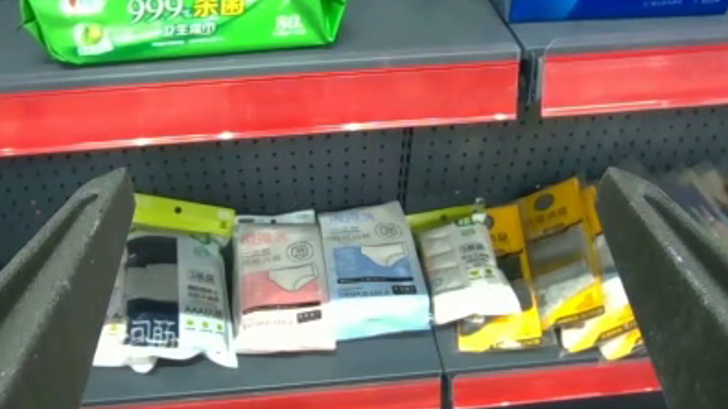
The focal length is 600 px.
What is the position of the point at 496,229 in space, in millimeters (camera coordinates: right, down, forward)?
(180, 34, 851)

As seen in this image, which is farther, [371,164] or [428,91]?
[371,164]

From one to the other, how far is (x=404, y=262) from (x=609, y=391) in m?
0.29

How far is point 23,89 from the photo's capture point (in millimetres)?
365

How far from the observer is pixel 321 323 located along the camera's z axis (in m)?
0.71

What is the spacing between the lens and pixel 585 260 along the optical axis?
78.5 centimetres

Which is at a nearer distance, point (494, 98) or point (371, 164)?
point (494, 98)

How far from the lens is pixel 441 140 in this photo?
31.72 inches

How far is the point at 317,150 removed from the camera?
0.79m

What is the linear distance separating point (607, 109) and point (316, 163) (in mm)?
440

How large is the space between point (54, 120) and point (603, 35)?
1.198ft

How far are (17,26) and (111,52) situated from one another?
0.11m

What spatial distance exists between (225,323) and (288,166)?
8.57 inches

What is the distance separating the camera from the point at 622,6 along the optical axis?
0.44 meters

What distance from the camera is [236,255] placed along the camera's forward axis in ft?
2.54

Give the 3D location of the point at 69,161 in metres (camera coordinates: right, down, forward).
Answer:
(-0.374, -0.055, 0.740)

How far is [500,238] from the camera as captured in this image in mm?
847

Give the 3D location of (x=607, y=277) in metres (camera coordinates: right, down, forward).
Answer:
(0.290, 0.088, 0.752)

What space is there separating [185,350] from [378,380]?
22.4cm

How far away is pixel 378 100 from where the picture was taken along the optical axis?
0.40m

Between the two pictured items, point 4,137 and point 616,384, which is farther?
point 616,384
